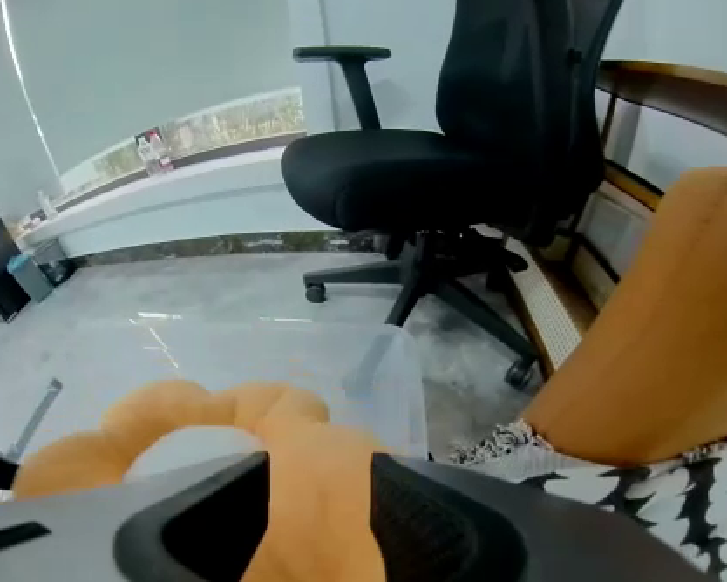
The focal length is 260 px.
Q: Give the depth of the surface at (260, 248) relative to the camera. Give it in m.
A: The depth is 1.094 meters.
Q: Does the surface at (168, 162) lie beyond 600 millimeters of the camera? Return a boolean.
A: True
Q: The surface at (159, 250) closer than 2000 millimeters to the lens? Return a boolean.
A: True
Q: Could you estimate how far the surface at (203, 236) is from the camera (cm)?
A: Its depth is about 108.7 centimeters.
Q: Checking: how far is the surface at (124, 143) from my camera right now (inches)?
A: Approximately 40.0 inches.
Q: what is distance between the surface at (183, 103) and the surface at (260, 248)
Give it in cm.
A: Somewhere around 75.8 centimeters.
